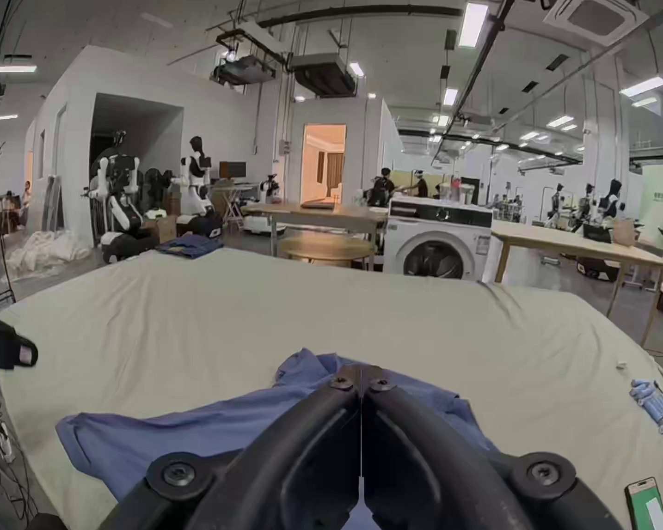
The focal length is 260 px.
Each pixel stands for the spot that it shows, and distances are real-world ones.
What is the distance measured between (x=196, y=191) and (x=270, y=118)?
320.1 cm

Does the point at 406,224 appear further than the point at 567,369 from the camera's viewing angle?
Yes

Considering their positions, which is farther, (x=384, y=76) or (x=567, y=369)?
(x=384, y=76)

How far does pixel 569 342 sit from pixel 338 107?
671.1 centimetres

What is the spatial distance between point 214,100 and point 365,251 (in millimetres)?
5092

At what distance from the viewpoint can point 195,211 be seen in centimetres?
368.9

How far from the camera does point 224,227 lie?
458.8 centimetres

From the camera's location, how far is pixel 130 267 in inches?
34.92

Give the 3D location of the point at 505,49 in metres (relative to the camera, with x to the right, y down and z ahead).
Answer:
(4.429, -5.704, 4.248)

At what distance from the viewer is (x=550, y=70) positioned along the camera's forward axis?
4.276m

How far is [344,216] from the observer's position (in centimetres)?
153.1

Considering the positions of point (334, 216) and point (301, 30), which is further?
point (301, 30)

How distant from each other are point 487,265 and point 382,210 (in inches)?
33.21

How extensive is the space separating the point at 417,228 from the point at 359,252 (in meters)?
0.569

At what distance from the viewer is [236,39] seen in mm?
3765

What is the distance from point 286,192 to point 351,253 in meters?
5.279

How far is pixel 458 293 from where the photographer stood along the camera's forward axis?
84.9 cm

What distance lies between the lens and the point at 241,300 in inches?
29.39

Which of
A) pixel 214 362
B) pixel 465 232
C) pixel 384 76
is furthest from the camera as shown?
pixel 384 76

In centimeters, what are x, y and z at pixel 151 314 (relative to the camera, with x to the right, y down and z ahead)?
(-48.5, 13.7, 59.9)

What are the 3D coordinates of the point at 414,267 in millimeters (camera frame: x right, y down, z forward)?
(474, 18, 1455)

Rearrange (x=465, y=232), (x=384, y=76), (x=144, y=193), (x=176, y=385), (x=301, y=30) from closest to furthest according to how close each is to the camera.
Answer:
1. (x=176, y=385)
2. (x=465, y=232)
3. (x=144, y=193)
4. (x=301, y=30)
5. (x=384, y=76)

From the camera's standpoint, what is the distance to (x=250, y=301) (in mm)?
743
